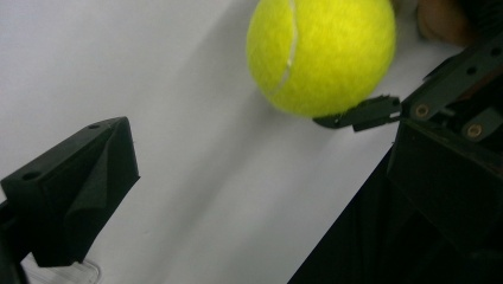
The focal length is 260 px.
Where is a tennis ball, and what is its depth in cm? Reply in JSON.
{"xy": [320, 42], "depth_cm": 9.6}
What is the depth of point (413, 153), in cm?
8.1
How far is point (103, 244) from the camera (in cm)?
18.4
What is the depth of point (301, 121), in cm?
19.0
